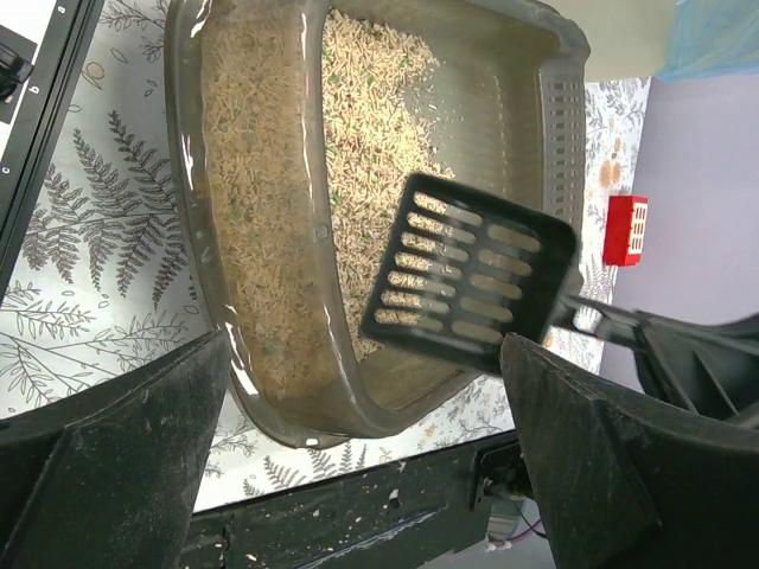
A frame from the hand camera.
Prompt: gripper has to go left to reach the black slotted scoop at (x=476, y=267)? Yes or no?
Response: No.

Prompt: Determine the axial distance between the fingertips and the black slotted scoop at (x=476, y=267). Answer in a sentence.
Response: The fingertips would draw even with the black slotted scoop at (x=476, y=267) after a forward move of 9.5 cm.

